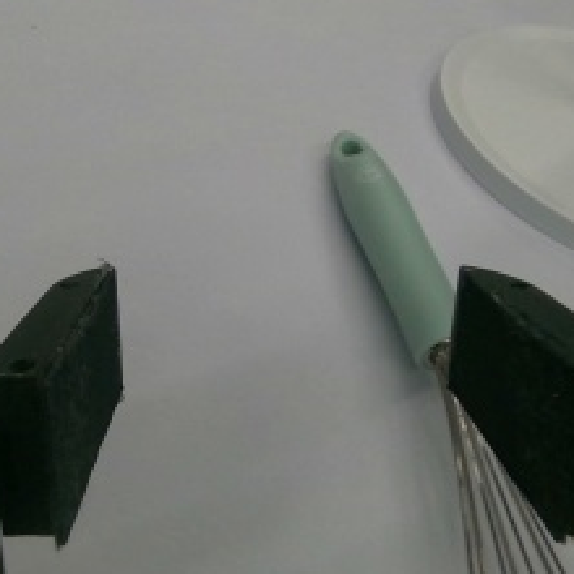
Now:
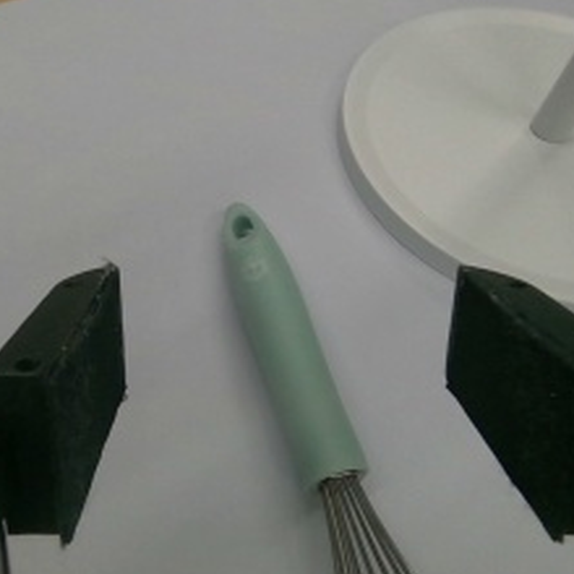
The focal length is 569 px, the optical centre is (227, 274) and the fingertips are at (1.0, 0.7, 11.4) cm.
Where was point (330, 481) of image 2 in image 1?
[440, 347]
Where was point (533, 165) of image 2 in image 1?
out of view
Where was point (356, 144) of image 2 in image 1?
[454, 111]
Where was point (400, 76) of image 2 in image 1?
[492, 67]
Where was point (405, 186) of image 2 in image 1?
[499, 147]
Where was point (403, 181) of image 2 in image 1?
[497, 143]
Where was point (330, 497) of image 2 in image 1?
[442, 363]
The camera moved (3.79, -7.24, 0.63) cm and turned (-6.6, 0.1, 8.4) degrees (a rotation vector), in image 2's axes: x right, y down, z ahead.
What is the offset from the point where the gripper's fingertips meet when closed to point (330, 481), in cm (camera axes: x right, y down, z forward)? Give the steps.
In image 1: (440, 347)
Lens distortion: small
Without the rotation = (440, 347) rotated by (6.6, -0.1, -8.4) degrees = (441, 250)
Disparity in y = 250 - 481 = -231 px
Pixels from centre = 250 - 274 = -24 px
Depth = (focal length * move down - pixels from centre * move ahead) / disparity = (569 * (-7.24) - (-24) * 0.63) / (-231) = (-4119.56 - (-15.12)) / (-231) = -4104.44 / (-231) = 17.8 cm
Right of the camera = (x - centre x) * depth / focal length = (330 - 227) * 17.8 / 569 = 3.2 cm
Down from the camera = (y - centre y) * depth / focal length = (481 - 274) * 17.8 / 569 = 6.5 cm
Offset = (right, down, depth) - fingertips = (3.2, 6.5, 17.8) - (1.0, 0.7, 11.4) = (2.2, 5.8, 6.4) cm
Between the fingers? no
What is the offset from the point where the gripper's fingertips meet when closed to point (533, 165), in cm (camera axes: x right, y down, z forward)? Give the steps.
In image 1: out of view, so can't triangulate
Depth: about 27.5 cm
Right of the camera = (x - centre x) * depth / focal length = (533 - 227) * 27.5 / 569 = 14.8 cm
Down from the camera = (y - centre y) * depth / focal length = (165 - 274) * 27.5 / 569 = -5.3 cm
Offset = (right, down, depth) - fingertips = (14.8, -5.3, 27.5) - (1.0, 0.7, 11.4) = (13.8, -6.0, 16.1) cm
Between the fingers? no
